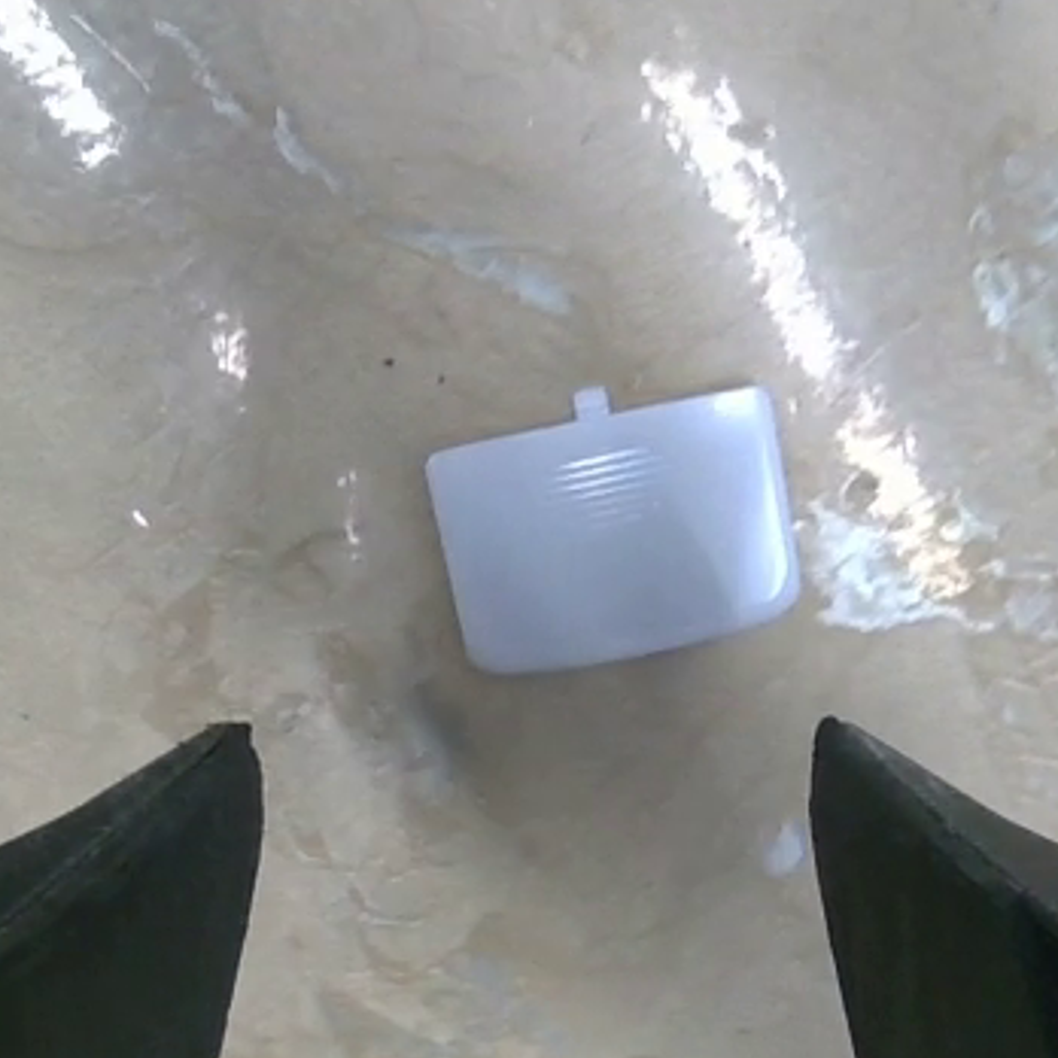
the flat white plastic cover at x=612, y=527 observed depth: 0.173 m.
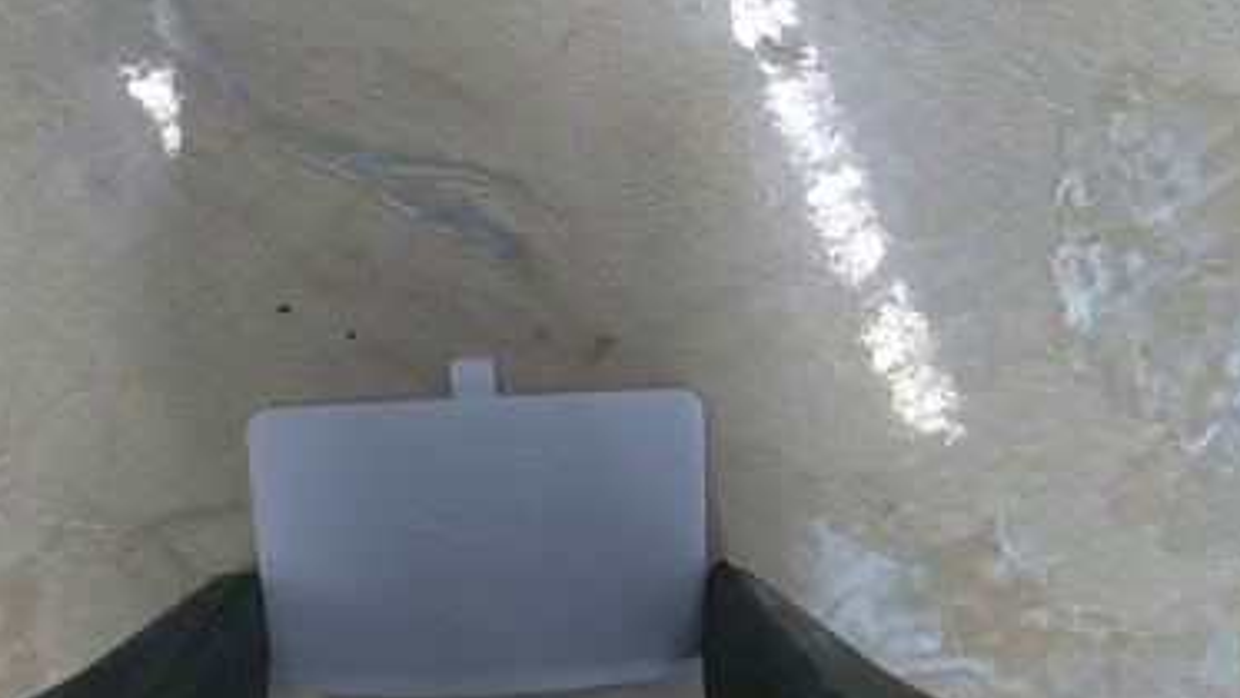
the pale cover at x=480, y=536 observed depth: 0.140 m.
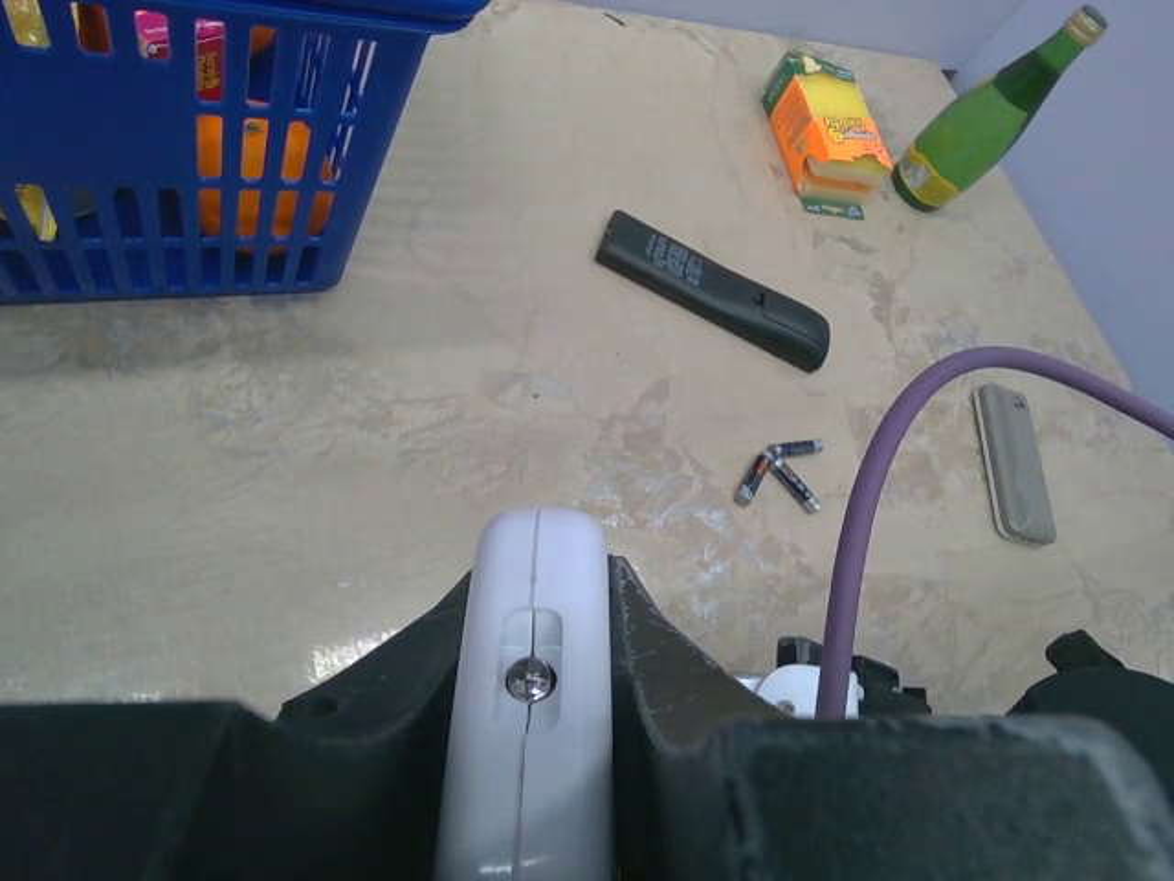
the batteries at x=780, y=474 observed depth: 0.470 m.
